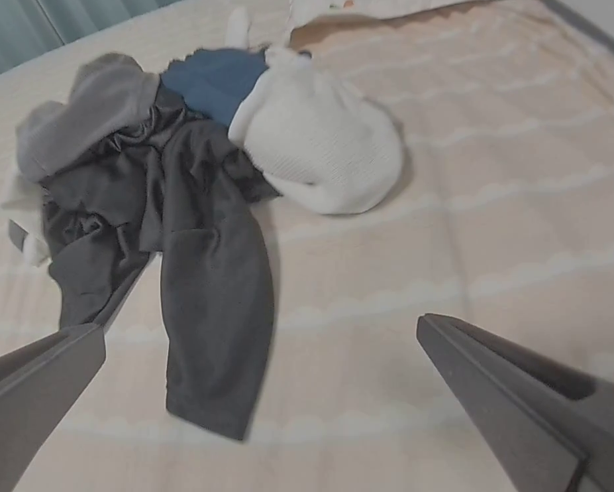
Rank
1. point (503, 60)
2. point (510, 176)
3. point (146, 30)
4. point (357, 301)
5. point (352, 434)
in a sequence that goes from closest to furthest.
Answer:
point (352, 434)
point (357, 301)
point (510, 176)
point (503, 60)
point (146, 30)

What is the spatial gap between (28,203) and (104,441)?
0.883ft

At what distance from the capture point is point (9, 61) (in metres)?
1.32

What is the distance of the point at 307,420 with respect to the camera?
221mm

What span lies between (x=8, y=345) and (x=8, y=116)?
0.78 metres

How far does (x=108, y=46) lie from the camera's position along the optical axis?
2.616 ft

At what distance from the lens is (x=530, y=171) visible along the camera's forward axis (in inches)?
11.30

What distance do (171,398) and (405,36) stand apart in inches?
20.98

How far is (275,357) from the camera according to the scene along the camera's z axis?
0.25 meters

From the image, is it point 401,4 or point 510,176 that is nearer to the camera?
point 510,176

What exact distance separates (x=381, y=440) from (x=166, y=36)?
89.5 cm

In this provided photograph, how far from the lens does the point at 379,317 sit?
250 mm

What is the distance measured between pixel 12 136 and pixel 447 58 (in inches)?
35.33

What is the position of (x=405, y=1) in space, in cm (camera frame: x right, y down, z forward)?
(17.1, -37.1, 45.0)

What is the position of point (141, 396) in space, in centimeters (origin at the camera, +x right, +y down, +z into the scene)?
(-12.1, 12.2, 24.6)

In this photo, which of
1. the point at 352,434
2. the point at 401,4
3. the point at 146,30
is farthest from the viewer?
the point at 146,30

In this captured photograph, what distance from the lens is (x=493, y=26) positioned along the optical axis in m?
0.42

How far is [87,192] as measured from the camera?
0.29 m

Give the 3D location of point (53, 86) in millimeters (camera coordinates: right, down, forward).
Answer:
(-697, -407, 710)

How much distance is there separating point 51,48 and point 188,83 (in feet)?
5.71

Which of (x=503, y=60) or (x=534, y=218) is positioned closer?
(x=534, y=218)

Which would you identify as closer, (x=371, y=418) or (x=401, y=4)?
(x=371, y=418)

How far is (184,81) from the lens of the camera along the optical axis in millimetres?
330
